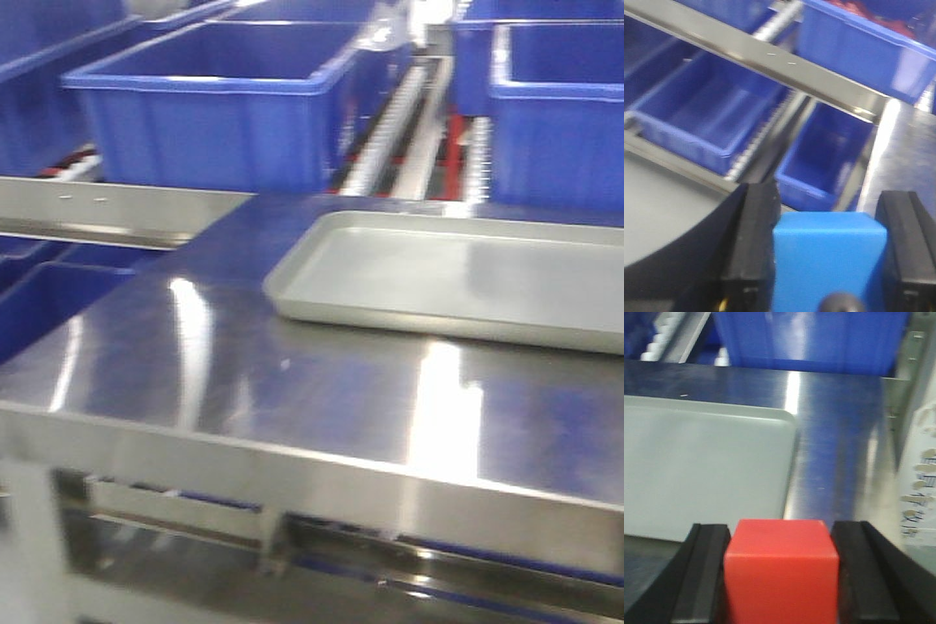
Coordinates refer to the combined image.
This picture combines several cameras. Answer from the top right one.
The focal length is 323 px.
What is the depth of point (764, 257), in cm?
8.4
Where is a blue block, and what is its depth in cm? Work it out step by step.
Position in the image: (828, 260)
Edge pixels: (775, 262), (882, 262)
Apparent size = 882 - 775 = 107 px
True size: about 3.1 cm
Depth = focal length * true size / apparent size = 323 * 3.1 / 107 = 9.4 cm
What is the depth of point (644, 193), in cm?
112.6
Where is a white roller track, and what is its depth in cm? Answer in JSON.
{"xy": [751, 147], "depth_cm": 113.7}
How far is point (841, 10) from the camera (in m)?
0.625
